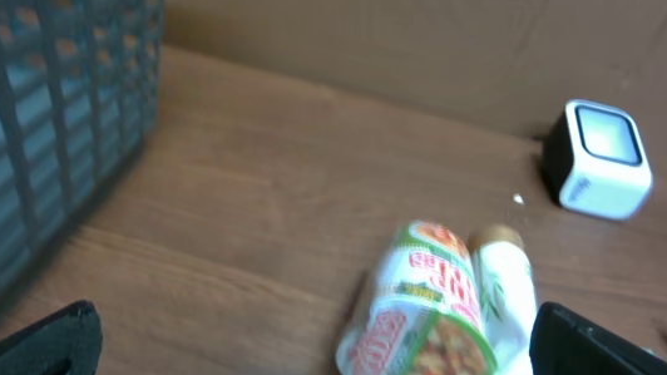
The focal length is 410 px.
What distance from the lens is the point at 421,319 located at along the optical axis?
0.228 meters

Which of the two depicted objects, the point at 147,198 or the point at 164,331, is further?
the point at 147,198

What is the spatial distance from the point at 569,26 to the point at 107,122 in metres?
0.551

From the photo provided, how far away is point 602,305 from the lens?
15.21 inches

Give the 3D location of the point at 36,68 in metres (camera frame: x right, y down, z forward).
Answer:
(-0.153, -0.061, 0.199)

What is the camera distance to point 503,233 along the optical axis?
0.359 metres

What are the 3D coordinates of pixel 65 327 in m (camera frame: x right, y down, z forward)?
(-0.055, 0.029, 0.080)

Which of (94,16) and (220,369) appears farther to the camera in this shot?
(220,369)

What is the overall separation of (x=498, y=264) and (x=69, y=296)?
32.2 cm

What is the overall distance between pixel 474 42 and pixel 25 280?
22.20 inches

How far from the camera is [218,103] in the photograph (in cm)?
52.1

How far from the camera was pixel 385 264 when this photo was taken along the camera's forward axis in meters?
0.276

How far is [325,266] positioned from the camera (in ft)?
1.149

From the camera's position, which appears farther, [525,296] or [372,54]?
[372,54]

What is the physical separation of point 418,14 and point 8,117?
0.497 meters

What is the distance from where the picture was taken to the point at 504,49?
1.839 ft

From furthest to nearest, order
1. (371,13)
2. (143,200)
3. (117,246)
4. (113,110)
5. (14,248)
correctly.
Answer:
(371,13) → (143,200) → (117,246) → (113,110) → (14,248)

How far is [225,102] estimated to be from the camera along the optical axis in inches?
20.63

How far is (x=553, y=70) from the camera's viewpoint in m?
0.565

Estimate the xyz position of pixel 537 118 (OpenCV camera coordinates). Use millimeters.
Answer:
(296, -101, 607)

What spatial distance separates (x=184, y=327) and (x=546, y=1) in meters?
0.552

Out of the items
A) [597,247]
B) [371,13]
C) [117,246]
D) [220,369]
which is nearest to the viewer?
[220,369]

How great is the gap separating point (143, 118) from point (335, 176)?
0.203 m
